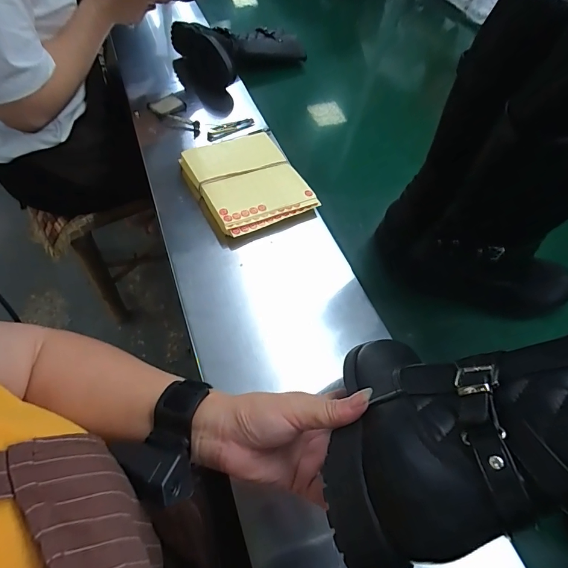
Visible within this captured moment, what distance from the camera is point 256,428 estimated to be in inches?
10.64

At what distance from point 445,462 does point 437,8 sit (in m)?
1.807

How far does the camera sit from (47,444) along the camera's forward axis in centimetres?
19.9

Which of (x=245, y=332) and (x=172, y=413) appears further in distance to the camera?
(x=245, y=332)

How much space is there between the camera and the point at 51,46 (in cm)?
54.1

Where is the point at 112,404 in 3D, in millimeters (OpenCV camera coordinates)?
(-145, 100, 301)

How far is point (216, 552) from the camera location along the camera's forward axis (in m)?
0.370

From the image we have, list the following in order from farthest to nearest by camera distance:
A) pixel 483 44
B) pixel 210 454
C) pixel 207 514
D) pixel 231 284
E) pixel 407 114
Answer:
pixel 407 114, pixel 231 284, pixel 207 514, pixel 483 44, pixel 210 454

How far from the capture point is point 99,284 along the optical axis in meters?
1.020

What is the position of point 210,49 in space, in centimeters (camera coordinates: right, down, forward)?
(-15.1, -47.6, 69.1)

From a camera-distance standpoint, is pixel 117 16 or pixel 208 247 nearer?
pixel 208 247

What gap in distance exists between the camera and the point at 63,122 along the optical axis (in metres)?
0.598

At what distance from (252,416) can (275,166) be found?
1.389 ft

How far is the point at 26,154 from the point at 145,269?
0.703 metres

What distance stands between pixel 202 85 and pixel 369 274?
1.919 feet

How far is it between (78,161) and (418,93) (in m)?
1.671

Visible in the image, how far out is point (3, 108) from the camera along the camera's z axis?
0.498 meters

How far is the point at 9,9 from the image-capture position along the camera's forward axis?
0.420 meters

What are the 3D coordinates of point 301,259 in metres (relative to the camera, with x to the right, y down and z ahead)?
(0.033, -0.052, 0.729)

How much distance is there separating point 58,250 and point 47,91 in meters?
0.373

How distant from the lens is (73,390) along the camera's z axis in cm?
30.0

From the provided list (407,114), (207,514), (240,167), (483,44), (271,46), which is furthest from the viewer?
(407,114)

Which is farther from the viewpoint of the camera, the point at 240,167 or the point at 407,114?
the point at 407,114
